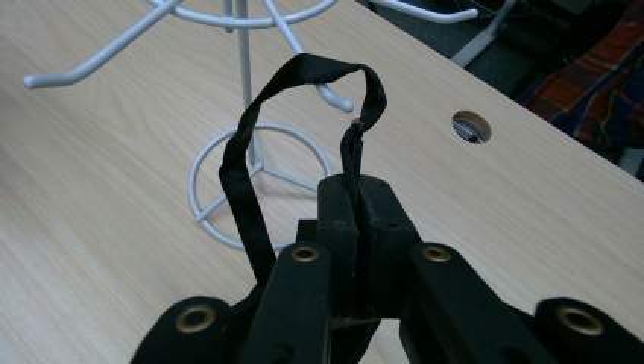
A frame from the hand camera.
**Question:** is the camera less than 200 millimetres away from the point at (609, 202)
Answer yes or no.
**Answer:** no

**Question:** Relative to the camera, is the point at (625, 160) nearer than the point at (274, 102)? Answer yes or no.
**Answer:** no

**Question:** is the point at (433, 164) closer than 250 millimetres to the camera
Answer yes or no.
**Answer:** no

**Question:** Are the camera and the point at (593, 194) separated by more than 200 millimetres? Answer yes or no.
**Answer:** yes

**Question:** I want to know how far the point at (313, 263) is from the camera. (in millimetres) A rough figure will do. Say it as you would aloud.
**Answer:** seventy-one millimetres

**Question:** What distance is the point at (327, 47) from the camera at (millimetres)? A rough figure will do. Say it as you would aloud.
**Answer:** four hundred twenty-three millimetres

**Question:** What's the as-the-crow-flies distance from the point at (609, 202) to the point at (274, 102) (millimetres)? A rough figure will do. Say it as you would aloud.
**Answer:** three hundred ninety-one millimetres

**Question:** In the actual world, the point at (433, 164) is how far from the point at (313, 263) (millimetres)? A rough figure will do. Say it as you would aloud.
**Answer:** three hundred fifteen millimetres

